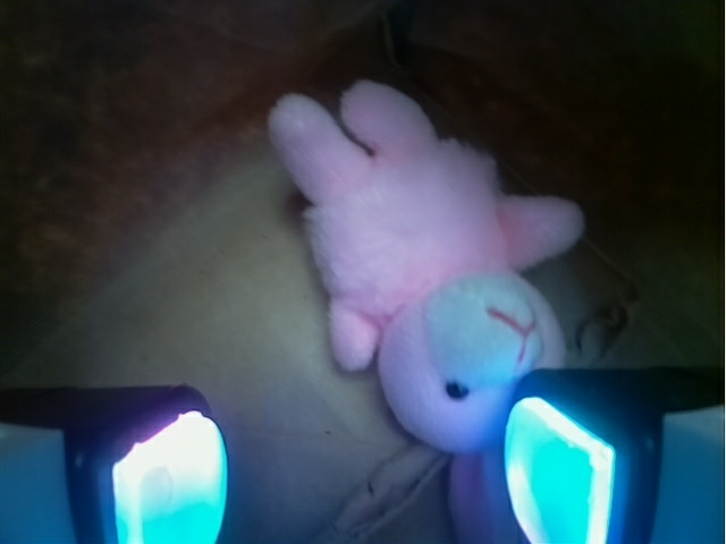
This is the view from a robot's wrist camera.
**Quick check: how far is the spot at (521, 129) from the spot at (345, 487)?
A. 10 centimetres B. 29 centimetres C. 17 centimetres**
A. 10 centimetres

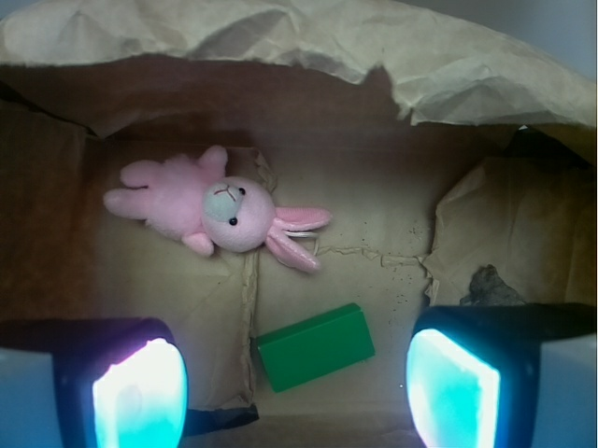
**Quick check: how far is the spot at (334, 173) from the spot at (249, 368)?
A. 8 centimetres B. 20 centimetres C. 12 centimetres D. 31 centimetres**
C. 12 centimetres

